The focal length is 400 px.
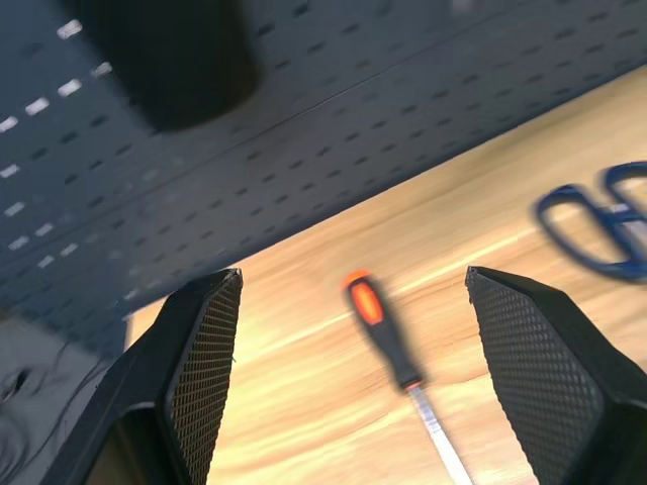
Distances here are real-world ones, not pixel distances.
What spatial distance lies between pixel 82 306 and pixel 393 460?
13.32 inches

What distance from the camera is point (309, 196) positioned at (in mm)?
364

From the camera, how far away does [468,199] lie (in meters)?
0.34

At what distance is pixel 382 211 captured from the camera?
0.36m

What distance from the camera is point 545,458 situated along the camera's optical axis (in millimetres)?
71

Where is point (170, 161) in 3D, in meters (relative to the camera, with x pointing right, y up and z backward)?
(-0.117, 0.063, -0.305)

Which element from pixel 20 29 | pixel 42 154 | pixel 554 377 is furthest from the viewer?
pixel 42 154

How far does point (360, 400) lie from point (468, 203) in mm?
181

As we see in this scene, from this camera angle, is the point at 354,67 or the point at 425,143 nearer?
the point at 354,67

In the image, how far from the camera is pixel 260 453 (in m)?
0.27

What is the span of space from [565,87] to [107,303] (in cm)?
49.1

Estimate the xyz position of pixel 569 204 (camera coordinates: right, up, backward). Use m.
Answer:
(0.185, 0.030, -0.298)

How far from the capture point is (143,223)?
343mm

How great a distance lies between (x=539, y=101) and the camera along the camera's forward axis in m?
0.37

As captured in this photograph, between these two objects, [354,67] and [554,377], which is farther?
[354,67]

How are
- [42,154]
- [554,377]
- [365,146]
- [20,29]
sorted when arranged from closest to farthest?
[554,377]
[20,29]
[42,154]
[365,146]

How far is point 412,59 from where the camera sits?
301mm

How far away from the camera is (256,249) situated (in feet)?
1.29

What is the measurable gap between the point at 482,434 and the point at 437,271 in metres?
0.12

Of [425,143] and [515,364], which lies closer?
[515,364]

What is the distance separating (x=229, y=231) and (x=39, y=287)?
187 millimetres

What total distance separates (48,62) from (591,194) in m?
0.38

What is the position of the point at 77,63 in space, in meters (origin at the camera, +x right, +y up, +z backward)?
(-0.148, 0.109, -0.238)
